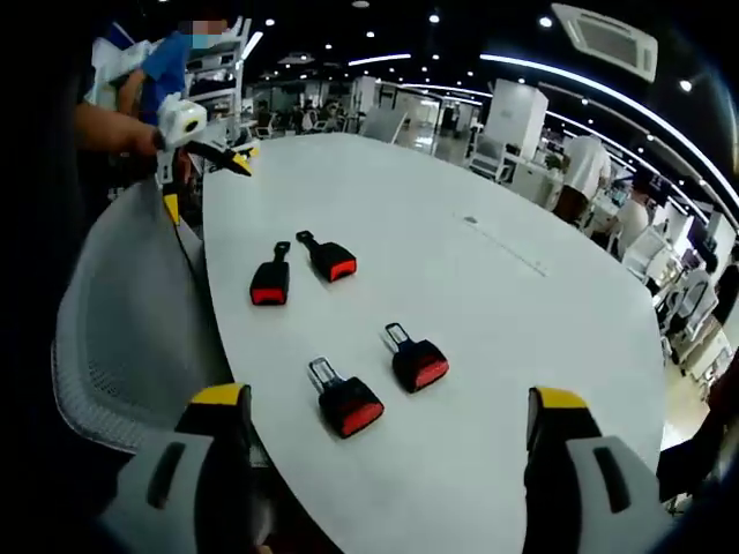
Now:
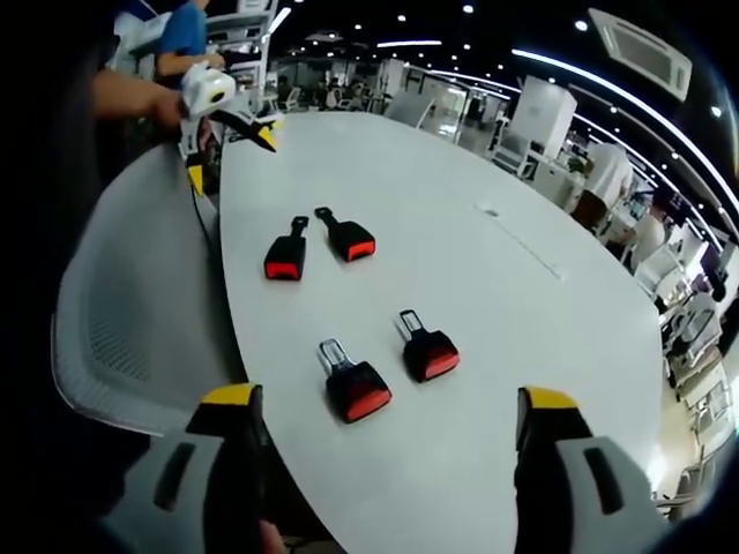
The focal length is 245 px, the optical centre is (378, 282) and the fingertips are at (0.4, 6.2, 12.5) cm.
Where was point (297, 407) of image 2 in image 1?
[293, 427]
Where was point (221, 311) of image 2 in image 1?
[211, 338]
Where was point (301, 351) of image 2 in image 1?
[292, 372]
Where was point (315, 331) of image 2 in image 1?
[304, 352]
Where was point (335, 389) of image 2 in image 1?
[328, 406]
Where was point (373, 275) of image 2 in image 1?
[357, 292]
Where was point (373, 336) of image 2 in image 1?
[361, 352]
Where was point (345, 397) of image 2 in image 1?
[338, 413]
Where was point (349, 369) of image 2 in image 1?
[339, 386]
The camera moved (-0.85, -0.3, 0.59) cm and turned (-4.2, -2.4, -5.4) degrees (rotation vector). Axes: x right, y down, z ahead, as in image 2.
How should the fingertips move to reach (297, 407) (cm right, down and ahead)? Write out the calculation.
Same point in image 1: (293, 427)
Lens distortion: too large to triangulate
Estimated depth ≈ 20.4 cm
Right of the camera ≈ -7.7 cm
Down from the camera ≈ 12.0 cm
From the fingertips = (right, down, depth) - fingertips = (-7.7, 12.0, 20.4) - (0.4, 6.2, 12.5) = (-8.1, 5.8, 7.9) cm
Between the fingers? no
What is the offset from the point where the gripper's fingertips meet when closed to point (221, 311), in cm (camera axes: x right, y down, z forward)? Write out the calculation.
Same point in image 1: (211, 338)
Lens distortion: too large to triangulate
Estimated depth ≈ 28.1 cm
Right of the camera ≈ -21.2 cm
Down from the camera ≈ 3.8 cm
From the fingertips = (right, down, depth) - fingertips = (-21.2, 3.8, 28.1) - (0.4, 6.2, 12.5) = (-21.6, -2.4, 15.6) cm
Between the fingers? no
